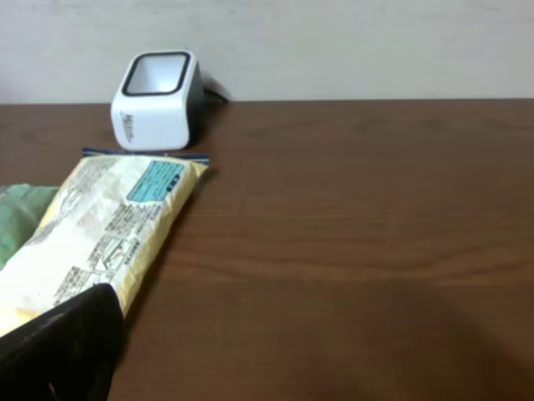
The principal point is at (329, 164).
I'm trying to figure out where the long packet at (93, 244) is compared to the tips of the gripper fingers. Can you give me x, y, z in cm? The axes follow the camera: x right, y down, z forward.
-17.8, 2.6, 22.4
